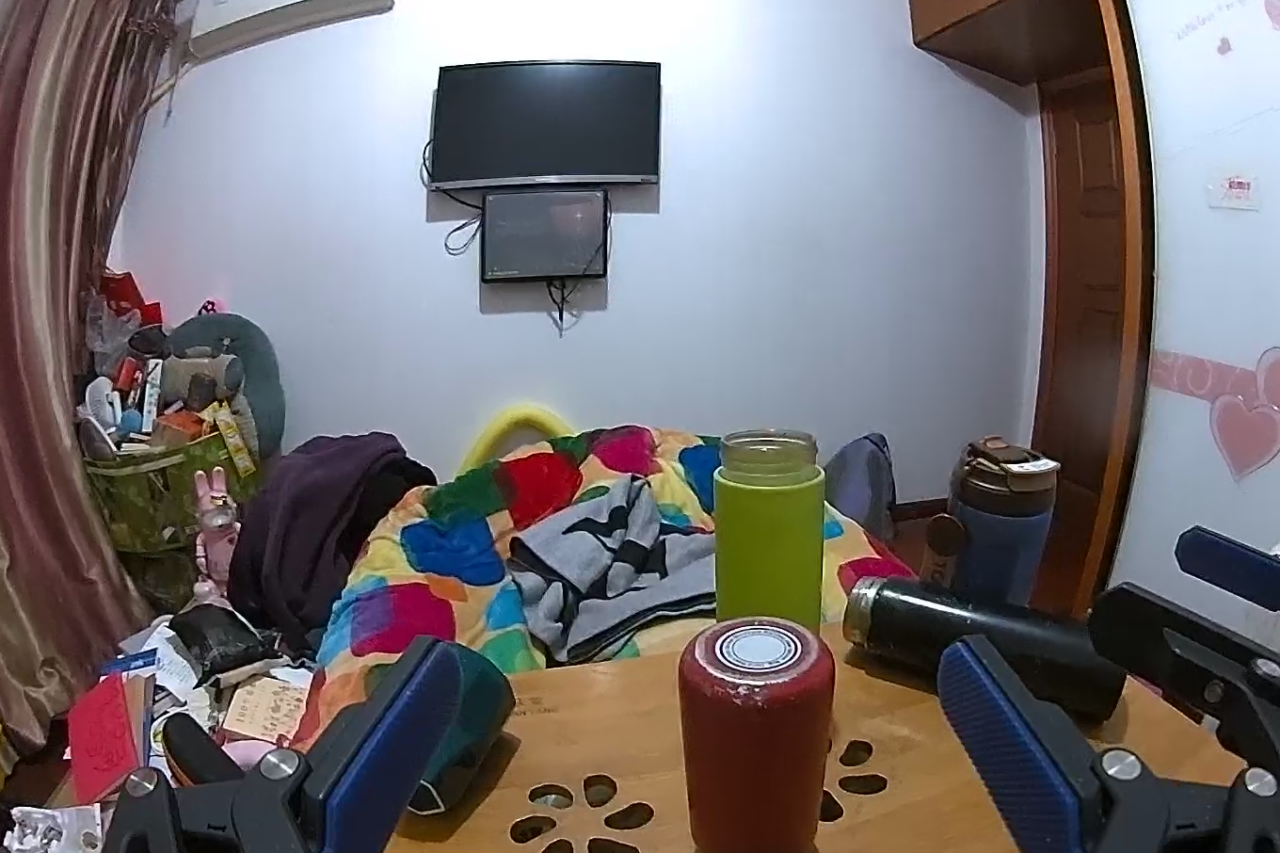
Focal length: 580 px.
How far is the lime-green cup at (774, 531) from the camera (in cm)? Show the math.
Real size ≈ 6.0 cm
Opposite edges: (715, 531), (824, 531)
Size in the image = 824 − 715 = 109 px
Distance = focal length × real size ÷ size in the image = 580 × 6.0 ÷ 109 = 31.9 cm
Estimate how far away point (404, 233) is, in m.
1.601
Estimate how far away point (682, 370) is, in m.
2.008
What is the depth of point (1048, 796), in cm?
6.3
